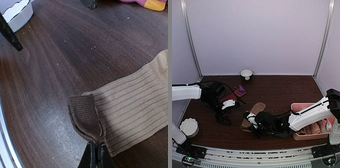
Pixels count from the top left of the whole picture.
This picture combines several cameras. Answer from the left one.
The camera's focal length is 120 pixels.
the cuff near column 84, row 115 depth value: 4.2 in
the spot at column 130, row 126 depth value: 4.8 in
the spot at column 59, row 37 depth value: 8.2 in
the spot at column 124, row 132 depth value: 4.7 in
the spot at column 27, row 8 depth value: 9.9 in
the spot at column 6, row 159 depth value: 5.6 in
